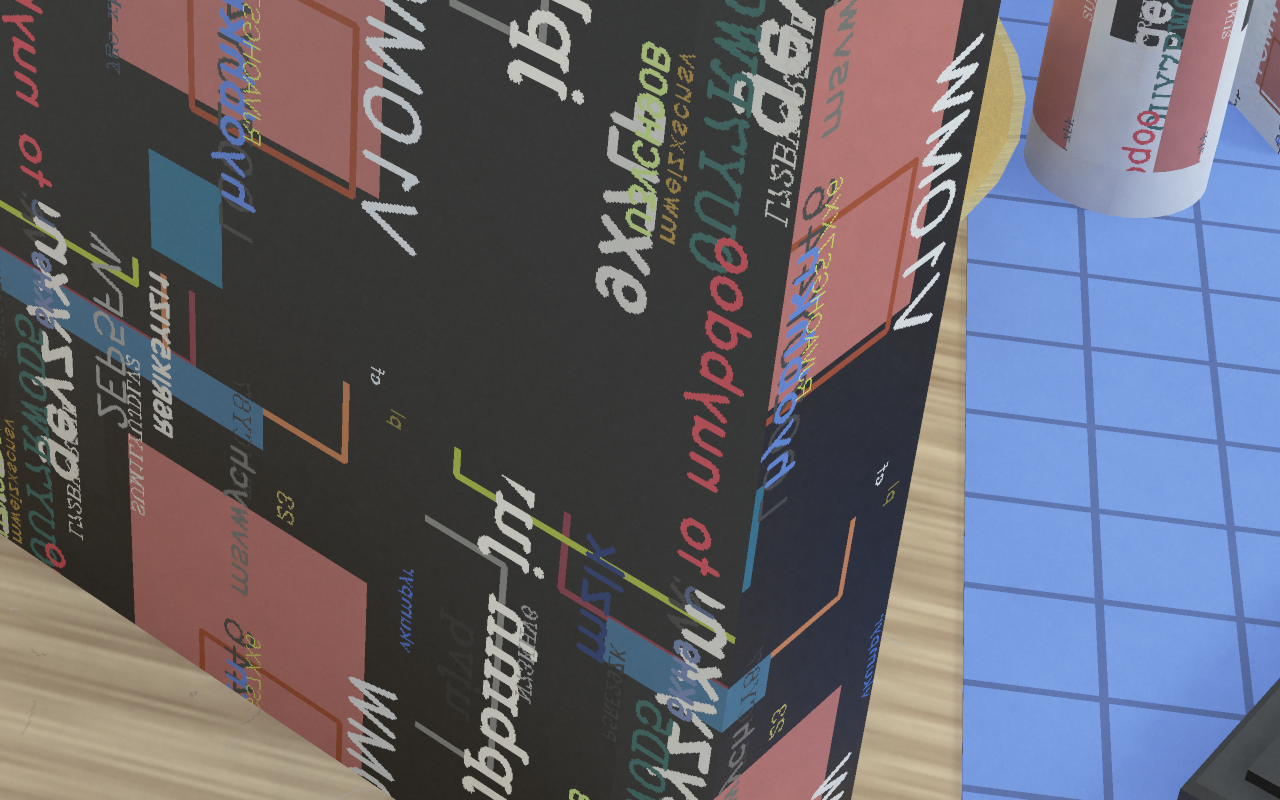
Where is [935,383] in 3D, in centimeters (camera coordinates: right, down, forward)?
(7.4, -0.4, 69.9)

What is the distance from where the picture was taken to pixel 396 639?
1.792ft

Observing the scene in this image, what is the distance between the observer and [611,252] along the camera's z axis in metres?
0.456

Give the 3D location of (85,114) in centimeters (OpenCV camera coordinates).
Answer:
(-10.5, -5.4, 53.2)

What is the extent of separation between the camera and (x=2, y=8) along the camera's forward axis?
20.99 inches

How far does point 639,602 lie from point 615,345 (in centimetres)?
5.2

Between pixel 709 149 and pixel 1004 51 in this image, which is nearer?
pixel 709 149

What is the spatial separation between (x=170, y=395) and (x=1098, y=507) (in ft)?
0.757

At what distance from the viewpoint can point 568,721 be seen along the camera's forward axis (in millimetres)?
523

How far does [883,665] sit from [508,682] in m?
0.118

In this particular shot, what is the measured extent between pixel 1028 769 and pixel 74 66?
24.5 cm

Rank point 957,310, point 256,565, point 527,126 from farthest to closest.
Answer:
1. point 957,310
2. point 256,565
3. point 527,126

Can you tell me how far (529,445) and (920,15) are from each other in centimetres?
11.1

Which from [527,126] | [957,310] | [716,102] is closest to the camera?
[716,102]

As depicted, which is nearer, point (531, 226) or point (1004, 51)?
point (531, 226)

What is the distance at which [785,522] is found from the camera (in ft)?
1.563

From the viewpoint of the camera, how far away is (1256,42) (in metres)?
0.796

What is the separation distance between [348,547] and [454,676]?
32 millimetres

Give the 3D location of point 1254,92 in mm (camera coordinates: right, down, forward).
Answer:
(176, -88, 801)

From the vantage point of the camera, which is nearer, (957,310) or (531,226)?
(531,226)

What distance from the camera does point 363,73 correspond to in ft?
1.559

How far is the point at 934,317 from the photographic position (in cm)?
48.8

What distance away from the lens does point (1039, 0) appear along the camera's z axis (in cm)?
85.2
